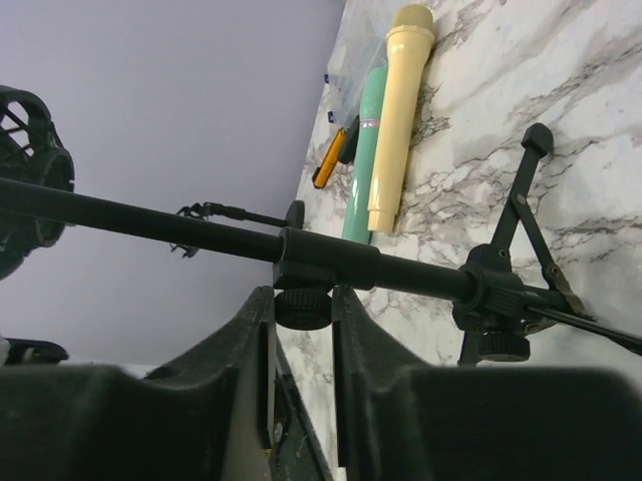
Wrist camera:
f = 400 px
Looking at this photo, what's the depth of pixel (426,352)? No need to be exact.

Estimated at 31 centimetres.

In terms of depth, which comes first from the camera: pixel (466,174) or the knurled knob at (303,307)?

Should be the knurled knob at (303,307).

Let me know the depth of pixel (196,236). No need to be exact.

About 14 centimetres from the camera.

